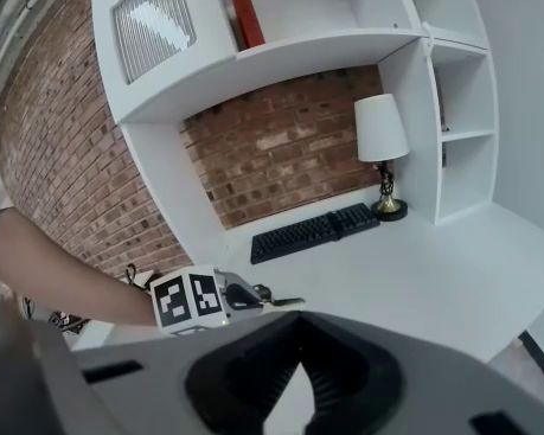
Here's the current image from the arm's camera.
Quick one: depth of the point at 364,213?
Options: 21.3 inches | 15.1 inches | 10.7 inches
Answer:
21.3 inches
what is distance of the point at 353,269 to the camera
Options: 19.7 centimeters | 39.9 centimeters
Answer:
39.9 centimeters
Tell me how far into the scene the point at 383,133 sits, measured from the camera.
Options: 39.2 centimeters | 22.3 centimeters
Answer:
39.2 centimeters
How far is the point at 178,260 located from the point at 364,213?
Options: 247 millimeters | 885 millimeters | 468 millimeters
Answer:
885 millimeters
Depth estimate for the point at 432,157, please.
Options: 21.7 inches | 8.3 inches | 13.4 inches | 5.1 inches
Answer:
13.4 inches
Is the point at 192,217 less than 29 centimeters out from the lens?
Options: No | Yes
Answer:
No
